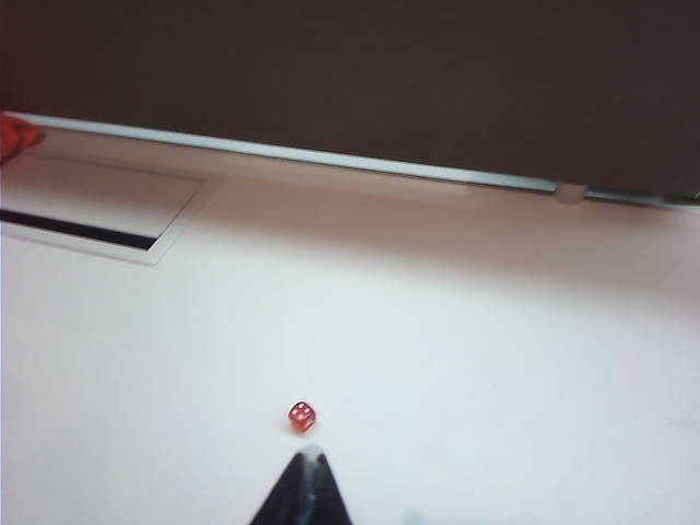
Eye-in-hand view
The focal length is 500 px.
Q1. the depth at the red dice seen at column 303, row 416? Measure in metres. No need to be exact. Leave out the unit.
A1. 0.29

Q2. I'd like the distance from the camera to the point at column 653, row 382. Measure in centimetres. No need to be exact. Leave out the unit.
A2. 30

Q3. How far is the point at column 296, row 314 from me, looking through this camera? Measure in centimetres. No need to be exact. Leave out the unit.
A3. 35

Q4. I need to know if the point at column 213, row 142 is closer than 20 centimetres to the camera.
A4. no

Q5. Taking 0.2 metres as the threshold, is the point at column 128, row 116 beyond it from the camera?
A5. yes

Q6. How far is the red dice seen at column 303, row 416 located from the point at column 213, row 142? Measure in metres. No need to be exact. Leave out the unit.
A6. 0.33

